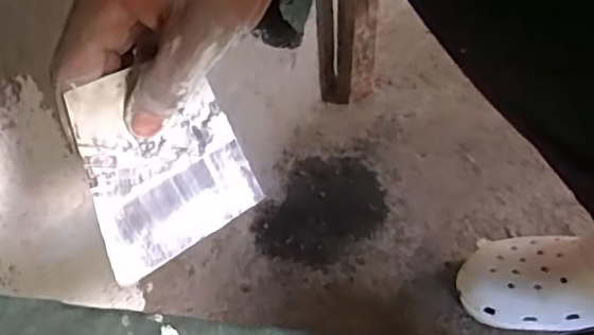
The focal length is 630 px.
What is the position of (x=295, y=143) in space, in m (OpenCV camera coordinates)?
(-0.002, -0.035, 0.921)

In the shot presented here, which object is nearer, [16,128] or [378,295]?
[16,128]

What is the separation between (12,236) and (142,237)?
21.7 centimetres

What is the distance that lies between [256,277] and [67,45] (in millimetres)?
488

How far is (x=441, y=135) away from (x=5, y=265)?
0.638 m

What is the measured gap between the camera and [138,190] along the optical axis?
12.54 inches

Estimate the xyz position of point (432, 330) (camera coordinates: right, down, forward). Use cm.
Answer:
(13.9, 16.7, 65.0)

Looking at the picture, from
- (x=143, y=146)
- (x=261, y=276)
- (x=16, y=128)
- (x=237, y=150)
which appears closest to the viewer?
(x=143, y=146)

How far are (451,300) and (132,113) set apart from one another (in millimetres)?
477

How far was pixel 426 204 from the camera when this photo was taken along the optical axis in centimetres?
81.7

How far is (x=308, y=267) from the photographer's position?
2.440ft

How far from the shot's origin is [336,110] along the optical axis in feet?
3.281

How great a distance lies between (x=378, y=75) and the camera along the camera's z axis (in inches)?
42.57

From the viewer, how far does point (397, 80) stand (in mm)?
1060

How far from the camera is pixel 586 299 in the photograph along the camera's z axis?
0.629 m

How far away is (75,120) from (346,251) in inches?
19.96

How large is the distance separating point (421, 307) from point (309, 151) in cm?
31.5

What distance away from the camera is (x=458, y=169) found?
872mm

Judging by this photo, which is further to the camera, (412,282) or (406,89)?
(406,89)

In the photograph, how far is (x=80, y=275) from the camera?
56.6cm

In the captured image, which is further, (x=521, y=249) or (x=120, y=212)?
(x=521, y=249)

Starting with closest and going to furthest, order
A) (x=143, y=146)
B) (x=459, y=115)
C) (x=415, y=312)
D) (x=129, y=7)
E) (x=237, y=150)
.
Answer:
(x=129, y=7)
(x=143, y=146)
(x=237, y=150)
(x=415, y=312)
(x=459, y=115)

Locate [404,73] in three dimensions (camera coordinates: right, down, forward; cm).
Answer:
(18.3, -16.0, 107.4)
